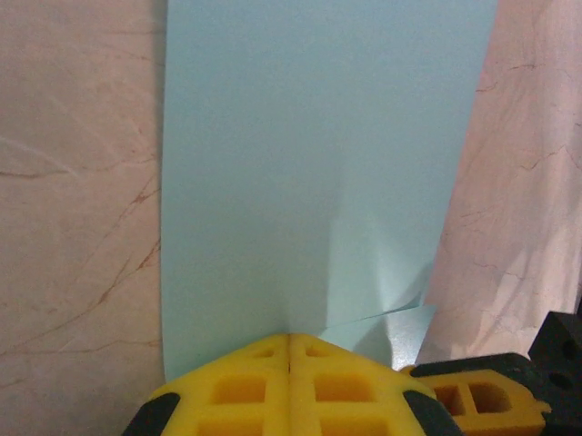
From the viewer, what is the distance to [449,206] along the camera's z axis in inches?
5.31

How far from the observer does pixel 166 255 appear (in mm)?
68

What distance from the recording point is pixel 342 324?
105 millimetres

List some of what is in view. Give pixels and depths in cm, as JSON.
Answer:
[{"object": "sheet", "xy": [309, 163], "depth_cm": 8.1}]

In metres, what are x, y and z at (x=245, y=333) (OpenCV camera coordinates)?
(-0.009, 0.027, 0.083)

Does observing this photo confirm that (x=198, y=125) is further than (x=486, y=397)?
No

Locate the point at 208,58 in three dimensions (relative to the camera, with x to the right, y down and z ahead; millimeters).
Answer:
(-14, -29, 63)

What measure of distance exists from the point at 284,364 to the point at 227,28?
66 millimetres

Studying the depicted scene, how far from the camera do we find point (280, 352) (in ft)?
0.259

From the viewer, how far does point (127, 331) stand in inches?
2.61

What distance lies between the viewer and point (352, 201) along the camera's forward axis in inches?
3.70

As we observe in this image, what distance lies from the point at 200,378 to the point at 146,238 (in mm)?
29

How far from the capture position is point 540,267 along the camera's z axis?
23.8 cm

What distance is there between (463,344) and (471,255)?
2.03 inches

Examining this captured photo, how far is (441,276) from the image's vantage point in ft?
0.474

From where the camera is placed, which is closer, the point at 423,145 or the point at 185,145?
the point at 185,145

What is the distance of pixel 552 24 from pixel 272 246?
170mm

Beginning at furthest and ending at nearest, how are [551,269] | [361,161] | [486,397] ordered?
[551,269] → [486,397] → [361,161]
